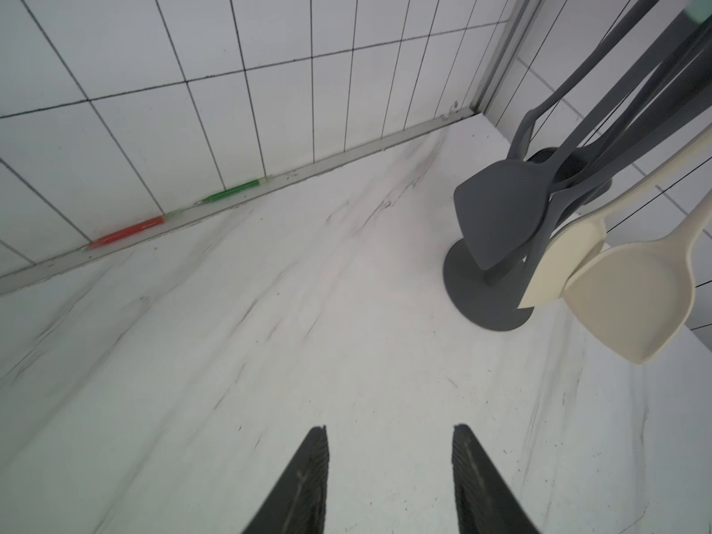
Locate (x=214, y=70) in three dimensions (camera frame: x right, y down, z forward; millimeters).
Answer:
(-140, -185, 319)

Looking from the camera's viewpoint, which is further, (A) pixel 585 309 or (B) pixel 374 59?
(B) pixel 374 59

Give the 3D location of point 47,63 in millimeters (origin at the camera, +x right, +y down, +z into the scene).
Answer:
(-231, -144, 254)

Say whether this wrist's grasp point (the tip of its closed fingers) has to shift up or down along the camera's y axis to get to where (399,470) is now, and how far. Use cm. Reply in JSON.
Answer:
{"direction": "down", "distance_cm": 14.0}

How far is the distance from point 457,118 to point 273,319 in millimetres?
478

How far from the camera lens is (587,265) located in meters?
0.271

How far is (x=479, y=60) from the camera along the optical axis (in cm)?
53.1

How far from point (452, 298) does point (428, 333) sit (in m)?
0.057

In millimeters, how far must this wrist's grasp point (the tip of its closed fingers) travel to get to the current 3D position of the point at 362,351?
247

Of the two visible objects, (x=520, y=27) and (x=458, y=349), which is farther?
(x=520, y=27)

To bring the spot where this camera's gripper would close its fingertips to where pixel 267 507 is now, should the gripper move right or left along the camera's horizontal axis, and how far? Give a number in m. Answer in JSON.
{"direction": "left", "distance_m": 0.029}

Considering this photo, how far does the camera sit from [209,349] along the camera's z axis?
32.2 centimetres

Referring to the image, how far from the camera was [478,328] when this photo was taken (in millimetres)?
368

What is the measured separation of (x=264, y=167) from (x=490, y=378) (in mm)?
399

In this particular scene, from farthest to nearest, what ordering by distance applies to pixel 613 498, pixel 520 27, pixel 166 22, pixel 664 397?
1. pixel 520 27
2. pixel 664 397
3. pixel 613 498
4. pixel 166 22

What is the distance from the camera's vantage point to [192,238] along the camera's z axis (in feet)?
1.217

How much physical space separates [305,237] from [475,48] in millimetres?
438

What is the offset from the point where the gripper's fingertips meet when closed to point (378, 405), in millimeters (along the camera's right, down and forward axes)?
(15, 87, 223)

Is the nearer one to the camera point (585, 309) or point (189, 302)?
point (585, 309)

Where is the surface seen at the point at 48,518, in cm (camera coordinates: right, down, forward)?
(-23.6, 18.3, 25.8)

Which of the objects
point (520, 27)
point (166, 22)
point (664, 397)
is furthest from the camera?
point (520, 27)

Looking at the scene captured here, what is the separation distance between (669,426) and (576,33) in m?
0.543

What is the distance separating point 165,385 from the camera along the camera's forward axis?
0.305m

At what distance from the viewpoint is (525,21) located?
0.481m

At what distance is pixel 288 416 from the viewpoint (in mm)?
304

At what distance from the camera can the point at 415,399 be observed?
1.062 ft

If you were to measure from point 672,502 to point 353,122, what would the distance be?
61.4 cm
